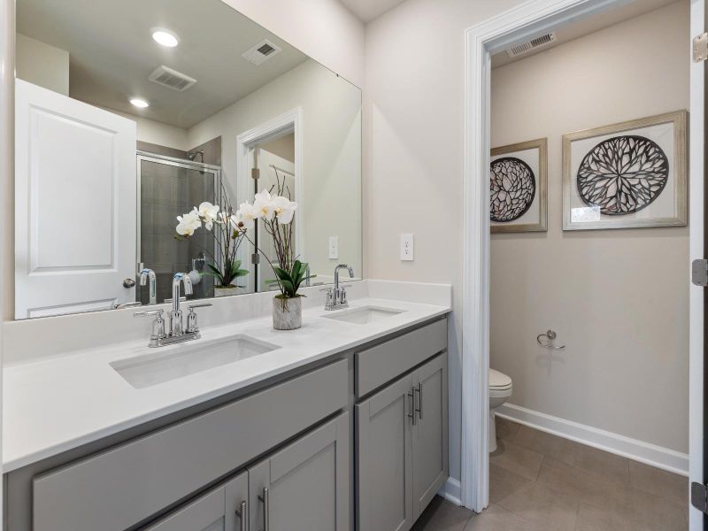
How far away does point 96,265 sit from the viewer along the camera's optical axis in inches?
43.1

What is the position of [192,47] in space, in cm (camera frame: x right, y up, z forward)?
(-60, 81, 132)

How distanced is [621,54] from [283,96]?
1.94 metres

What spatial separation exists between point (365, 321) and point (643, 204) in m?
1.67

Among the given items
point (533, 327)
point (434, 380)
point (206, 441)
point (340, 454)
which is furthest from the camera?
point (533, 327)

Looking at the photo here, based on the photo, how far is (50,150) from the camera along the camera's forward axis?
1.00 meters

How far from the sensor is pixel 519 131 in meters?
2.41

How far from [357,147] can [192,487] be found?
1760mm

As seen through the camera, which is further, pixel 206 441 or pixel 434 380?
pixel 434 380

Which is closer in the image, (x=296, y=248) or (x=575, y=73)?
(x=296, y=248)

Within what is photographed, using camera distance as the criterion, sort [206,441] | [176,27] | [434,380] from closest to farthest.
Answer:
[206,441] < [176,27] < [434,380]

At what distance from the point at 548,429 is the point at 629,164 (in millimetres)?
1684

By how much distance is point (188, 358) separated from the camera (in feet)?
3.57

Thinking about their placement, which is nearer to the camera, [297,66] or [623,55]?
[297,66]

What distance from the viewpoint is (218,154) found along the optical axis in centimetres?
140

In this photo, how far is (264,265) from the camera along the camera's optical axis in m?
1.57

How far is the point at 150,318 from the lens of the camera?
1.17m

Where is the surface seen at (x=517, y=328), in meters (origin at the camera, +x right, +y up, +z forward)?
(1.12, -0.43, 2.43)

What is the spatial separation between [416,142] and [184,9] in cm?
111

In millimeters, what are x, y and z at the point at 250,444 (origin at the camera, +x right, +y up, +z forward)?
(-237, -409, 807)

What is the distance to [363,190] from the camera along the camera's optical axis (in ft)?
6.67

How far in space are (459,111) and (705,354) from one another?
130 cm

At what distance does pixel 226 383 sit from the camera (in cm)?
77
